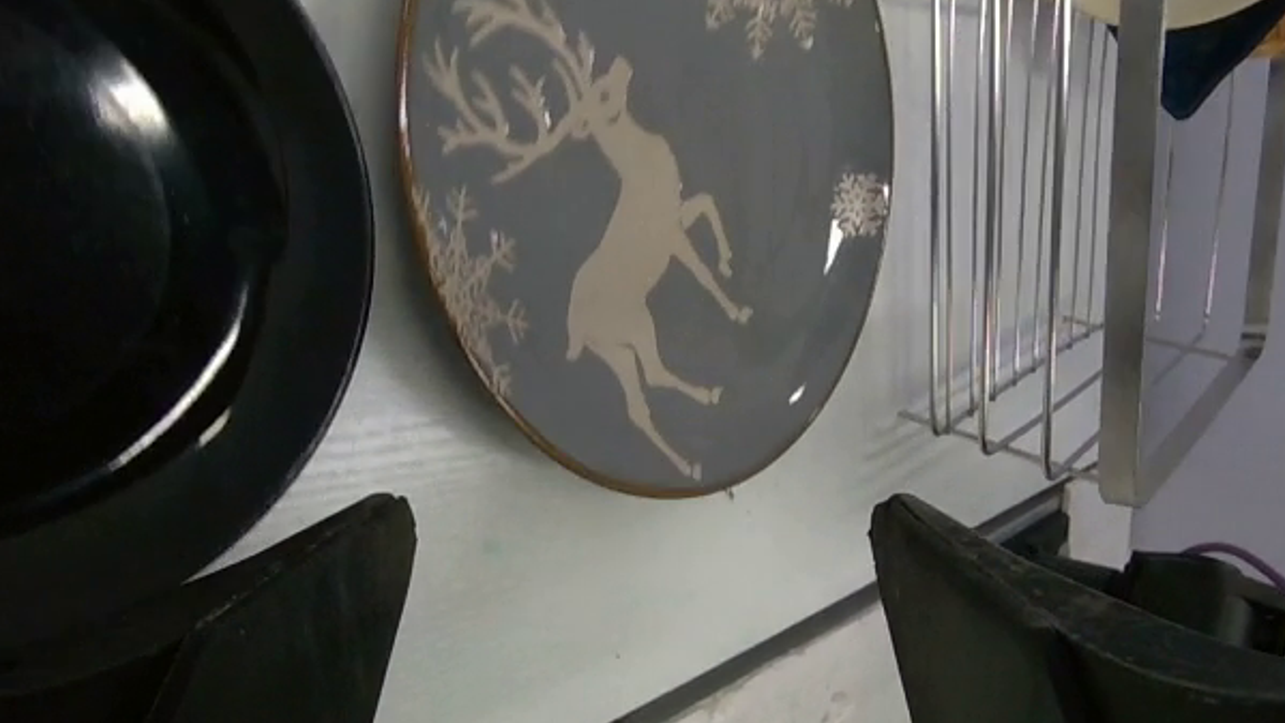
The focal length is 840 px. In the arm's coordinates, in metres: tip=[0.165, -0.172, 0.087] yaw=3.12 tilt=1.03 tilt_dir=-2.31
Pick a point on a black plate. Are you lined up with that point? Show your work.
Black plate: at (181, 219)
Going straight down, the gripper lands at: (389, 436)
Offset right in the picture ≈ -0.045 m
Offset up in the picture ≈ 0.051 m
Picture right, in the arm's axes = (cos(yaw), sin(yaw)) = (cos(3.12), sin(3.12)) = (-1.000, 0.022)
Picture up, in the arm's axes = (-sin(yaw), cos(yaw)) = (-0.022, -1.000)
Move = offset right * picture right + offset up * picture up = -0.045 * (-1.000, 0.022) + 0.051 * (-0.022, -1.000) = (0.044, -0.052) m
New position = tip + move = (0.165, -0.172) + (0.044, -0.052) = (0.209, -0.224) m
Distance to move = sqrt(0.044^2 + (-0.052)^2) = 0.068 m
Lined up (within 0.02 m)? 0.068 >= 0.02, so no
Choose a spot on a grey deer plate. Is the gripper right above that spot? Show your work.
Grey deer plate: at (648, 112)
Going straight down, the gripper lands at: (389, 436)
Offset right in the picture ≈ 0.086 m
Offset up in the picture ≈ 0.086 m
Picture right, in the arm's axes = (cos(yaw), sin(yaw)) = (cos(3.12), sin(3.12)) = (-1.000, 0.022)
Picture up, in the arm's axes = (-sin(yaw), cos(yaw)) = (-0.022, -1.000)
Move = offset right * picture right + offset up * picture up = 0.086 * (-1.000, 0.022) + 0.086 * (-0.022, -1.000) = (-0.088, -0.084) m
New position = tip + move = (0.165, -0.172) + (-0.088, -0.084) = (0.077, -0.256) m
Distance to move = sqrt((-0.088)^2 + (-0.084)^2) = 0.122 m
Lined up (within 0.02 m)? 0.122 >= 0.02, so no
